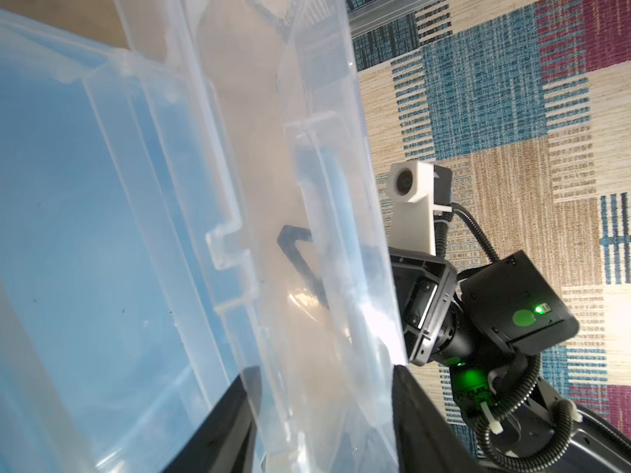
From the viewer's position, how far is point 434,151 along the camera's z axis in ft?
1.809

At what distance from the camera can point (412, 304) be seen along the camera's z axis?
0.565 feet

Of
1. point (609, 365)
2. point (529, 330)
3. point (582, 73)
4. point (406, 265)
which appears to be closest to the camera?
point (406, 265)

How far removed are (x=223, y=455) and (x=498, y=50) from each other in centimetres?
66.2

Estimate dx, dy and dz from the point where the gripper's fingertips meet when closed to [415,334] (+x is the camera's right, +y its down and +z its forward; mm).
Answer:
(60, 10, 71)

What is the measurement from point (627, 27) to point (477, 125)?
0.237 m

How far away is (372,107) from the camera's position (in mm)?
581

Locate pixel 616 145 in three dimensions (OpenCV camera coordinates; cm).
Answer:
(52.1, -14.7, 43.6)

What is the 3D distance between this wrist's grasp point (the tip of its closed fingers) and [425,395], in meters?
0.036

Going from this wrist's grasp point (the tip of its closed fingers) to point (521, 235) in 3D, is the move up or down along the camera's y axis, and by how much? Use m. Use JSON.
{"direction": "up", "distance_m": 0.051}

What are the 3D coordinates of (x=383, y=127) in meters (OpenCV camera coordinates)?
(0.153, -0.229, 0.581)

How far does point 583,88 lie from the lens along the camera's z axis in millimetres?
437

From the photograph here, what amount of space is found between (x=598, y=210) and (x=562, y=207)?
0.052m

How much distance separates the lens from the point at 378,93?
1.873 ft

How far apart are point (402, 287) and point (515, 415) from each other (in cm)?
17.1

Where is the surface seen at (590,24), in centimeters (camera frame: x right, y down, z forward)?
(46.1, -33.2, 41.7)

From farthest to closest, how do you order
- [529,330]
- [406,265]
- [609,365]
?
1. [609,365]
2. [529,330]
3. [406,265]

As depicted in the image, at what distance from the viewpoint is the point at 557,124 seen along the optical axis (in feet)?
1.515

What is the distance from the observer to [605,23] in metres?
0.411

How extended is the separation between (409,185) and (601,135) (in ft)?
1.618

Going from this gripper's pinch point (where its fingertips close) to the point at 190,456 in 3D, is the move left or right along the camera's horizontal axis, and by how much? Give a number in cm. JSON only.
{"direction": "left", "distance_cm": 3.0}

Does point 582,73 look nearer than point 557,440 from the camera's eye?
No

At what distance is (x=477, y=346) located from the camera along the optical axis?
9.70 inches

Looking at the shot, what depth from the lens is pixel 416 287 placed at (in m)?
0.173

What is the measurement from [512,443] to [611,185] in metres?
0.486

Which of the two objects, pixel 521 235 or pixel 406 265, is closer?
pixel 406 265

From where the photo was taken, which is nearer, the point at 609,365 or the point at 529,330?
the point at 529,330
